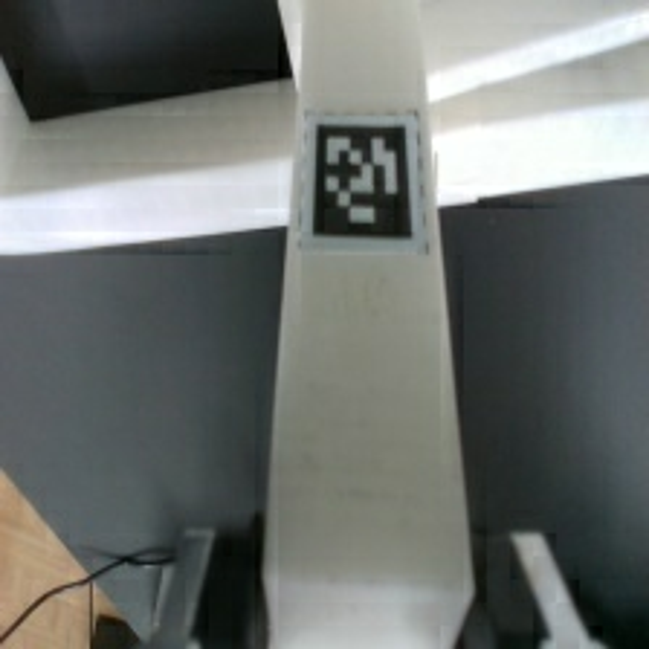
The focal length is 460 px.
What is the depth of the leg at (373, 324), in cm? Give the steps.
Actual size ≈ 2.9 cm
Endpoints: (282, 324), (447, 324)
Size in the image = 447 − 282 = 165 px
Depth = focal length × actual size / size in the image = 460 × 2.9 / 165 = 8.1 cm
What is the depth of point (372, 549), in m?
0.068
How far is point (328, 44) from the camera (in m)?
0.105
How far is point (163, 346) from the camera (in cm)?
29.9
